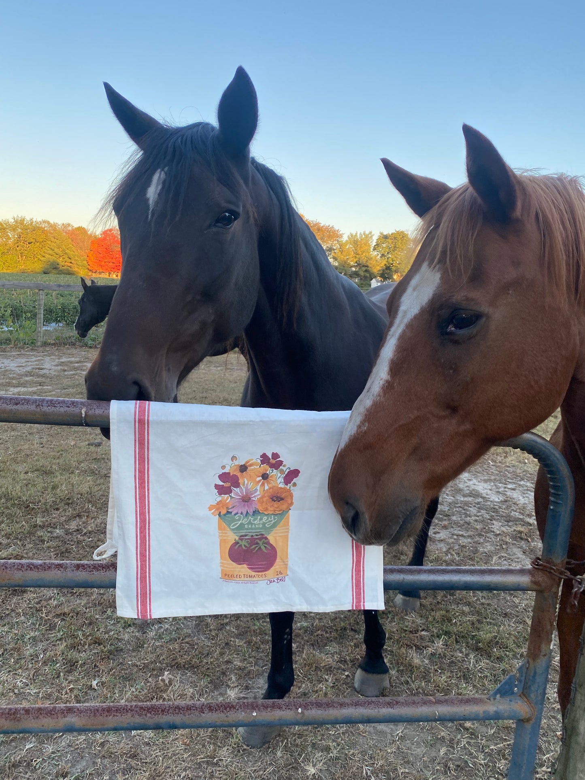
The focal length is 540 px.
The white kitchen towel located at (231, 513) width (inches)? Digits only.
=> 21.4
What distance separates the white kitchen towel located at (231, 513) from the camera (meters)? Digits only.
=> 1.016
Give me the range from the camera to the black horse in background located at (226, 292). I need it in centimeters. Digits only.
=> 141.1
